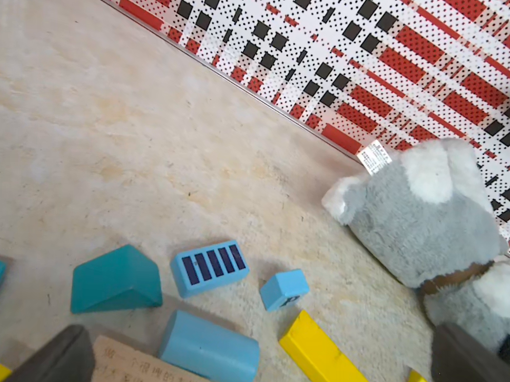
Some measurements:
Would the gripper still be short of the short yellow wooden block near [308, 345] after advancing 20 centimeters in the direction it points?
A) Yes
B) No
B

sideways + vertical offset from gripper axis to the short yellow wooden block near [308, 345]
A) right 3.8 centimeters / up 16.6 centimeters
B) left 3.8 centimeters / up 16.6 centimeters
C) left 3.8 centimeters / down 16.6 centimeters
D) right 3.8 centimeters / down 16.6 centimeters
D

